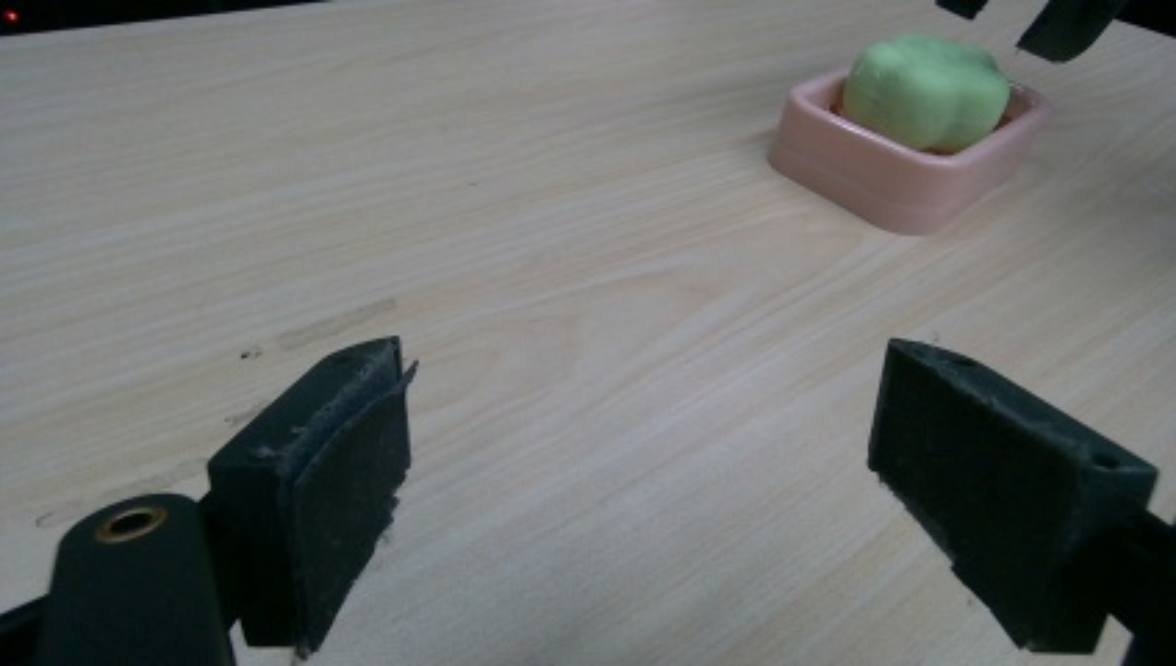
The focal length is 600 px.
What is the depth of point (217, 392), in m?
0.178
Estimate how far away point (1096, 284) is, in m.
0.246
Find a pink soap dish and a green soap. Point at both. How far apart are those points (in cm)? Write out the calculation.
Pink soap dish: at (908, 187), depth ≈ 24.9 cm
Green soap: at (924, 95), depth ≈ 25.5 cm
Offset across the image ≈ 4.2 cm
Depth offset = 25.5 - 24.9 = 0.6 cm
Straight-line distance = √(offset across the image² + depth offset²) = √(4.2² + 0.6²) = 4.2 cm
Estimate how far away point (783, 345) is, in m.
0.209
